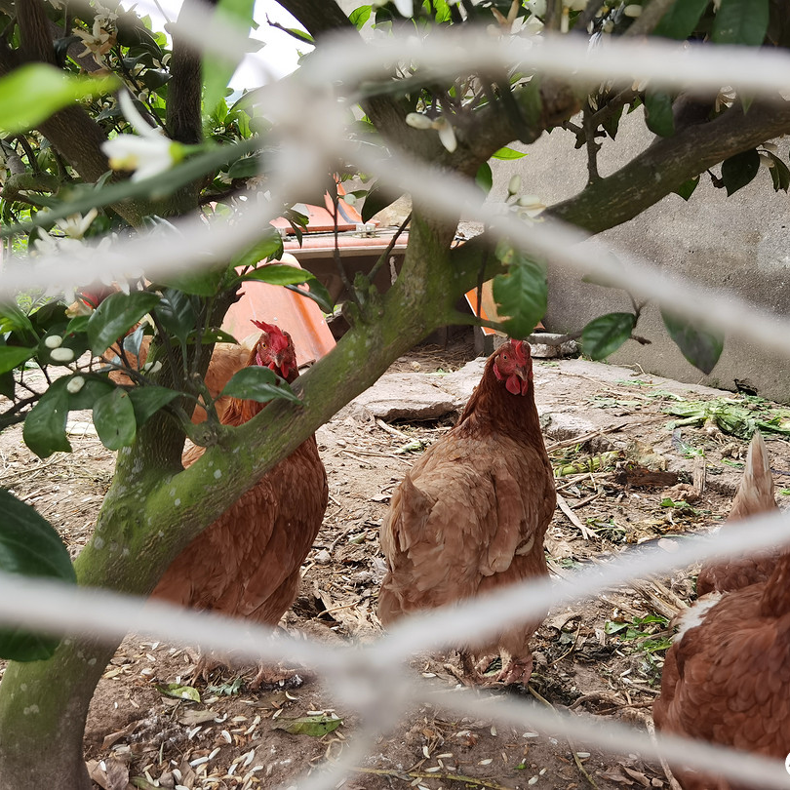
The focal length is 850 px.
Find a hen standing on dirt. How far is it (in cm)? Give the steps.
Position in the image: (257, 517)
Edge pixels: (255, 685), (280, 331)
Size in the image = sqrt((280 - 255)^2 + (685 - 331)^2) = 355 px
Physical size: about 42.0 cm
Distance = focal length * physical size / size in the image = 850 * 42.0 / 355 = 100.6 cm
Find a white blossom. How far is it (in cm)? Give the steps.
Position in the image: (141, 146)
Edge pixels: (118, 97), (163, 172)
Size in the image = sqrt((163 - 118)^2 + (172 - 97)^2) = 87 px
Physical size: about 3.6 cm
Distance = focal length * physical size / size in the image = 850 * 3.6 / 87 = 35.2 cm
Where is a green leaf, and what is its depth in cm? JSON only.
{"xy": [16, 103], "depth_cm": 29.6}
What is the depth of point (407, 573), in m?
1.00
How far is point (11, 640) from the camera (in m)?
0.51
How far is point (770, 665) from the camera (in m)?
0.71
